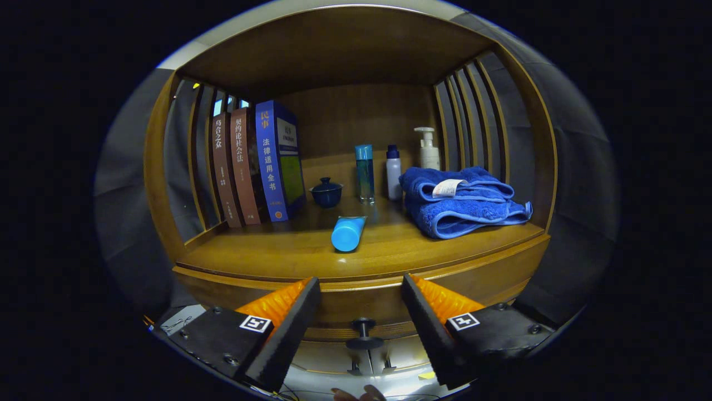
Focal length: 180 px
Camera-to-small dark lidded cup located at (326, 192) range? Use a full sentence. As far as I can tell, the small dark lidded cup located at (326, 192) is 36.9 cm from the camera.
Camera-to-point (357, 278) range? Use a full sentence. As far as I can tell, point (357, 278) is 14.8 cm from the camera.
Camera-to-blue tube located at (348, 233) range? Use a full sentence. As far as I can tell, the blue tube located at (348, 233) is 19.1 cm from the camera.
